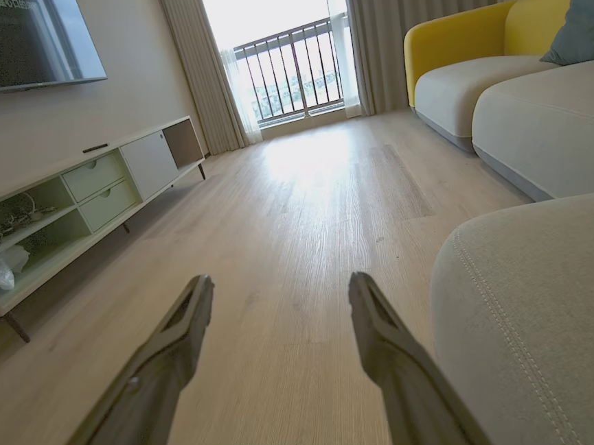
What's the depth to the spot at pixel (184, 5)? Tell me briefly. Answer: Relative to the camera, the spot at pixel (184, 5) sits at a depth of 302.7 centimeters.
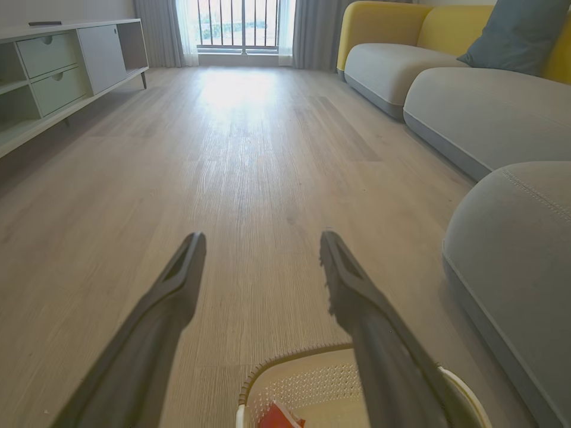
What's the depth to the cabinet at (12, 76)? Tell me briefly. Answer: Relative to the camera, the cabinet at (12, 76) sits at a depth of 95.7 centimeters.
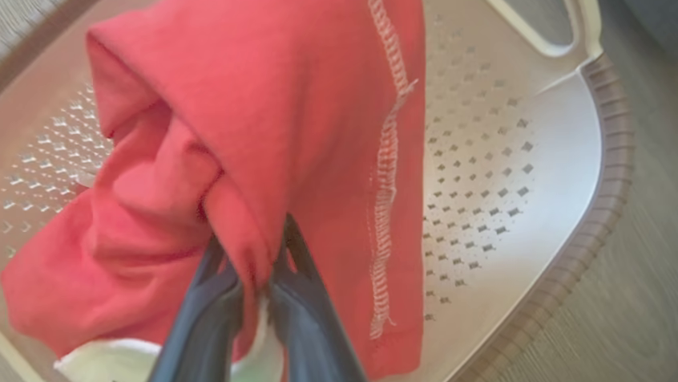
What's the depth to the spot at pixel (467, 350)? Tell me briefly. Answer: Relative to the camera, the spot at pixel (467, 350) sits at a depth of 20.1 centimeters.
